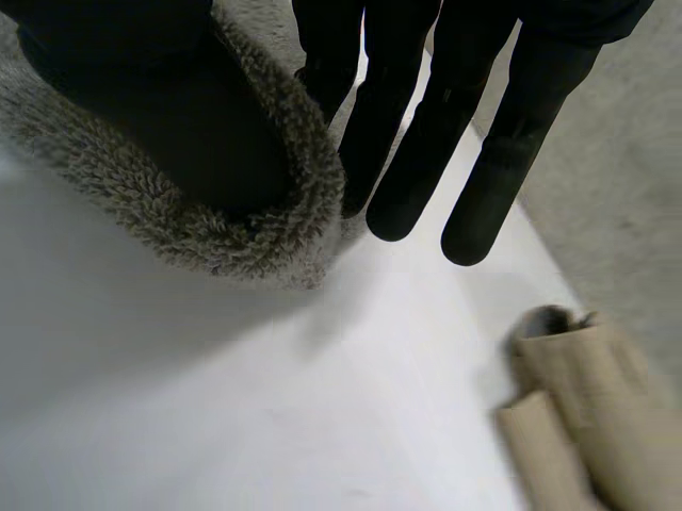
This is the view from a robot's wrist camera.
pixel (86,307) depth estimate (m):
0.116
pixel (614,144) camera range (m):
0.564
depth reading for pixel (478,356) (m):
0.281
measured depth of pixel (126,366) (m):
0.116
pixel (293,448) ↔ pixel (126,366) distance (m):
0.062
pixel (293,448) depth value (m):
0.143
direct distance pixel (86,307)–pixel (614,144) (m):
0.651
